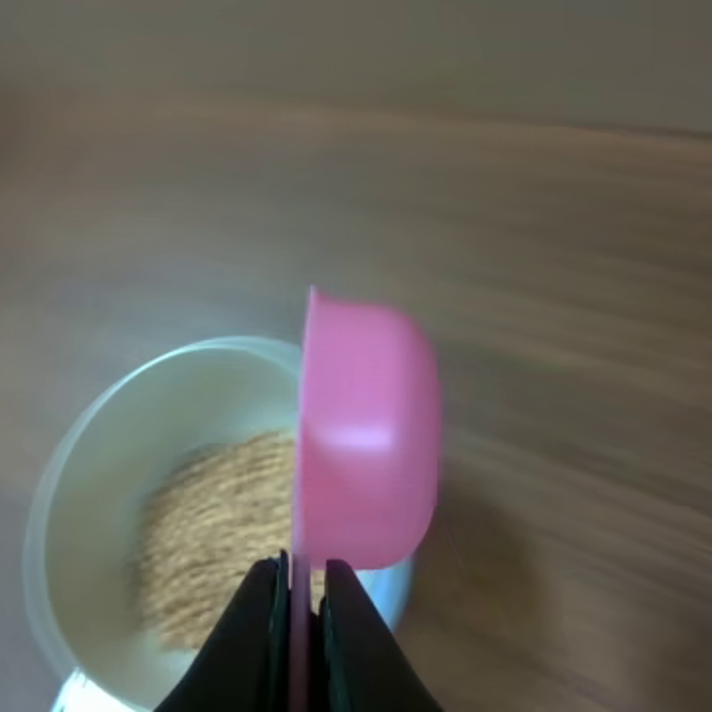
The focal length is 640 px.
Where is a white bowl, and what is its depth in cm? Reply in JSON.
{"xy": [212, 394], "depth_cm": 34.7}
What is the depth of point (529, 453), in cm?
34.5
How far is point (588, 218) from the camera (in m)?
0.40
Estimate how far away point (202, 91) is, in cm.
59.1
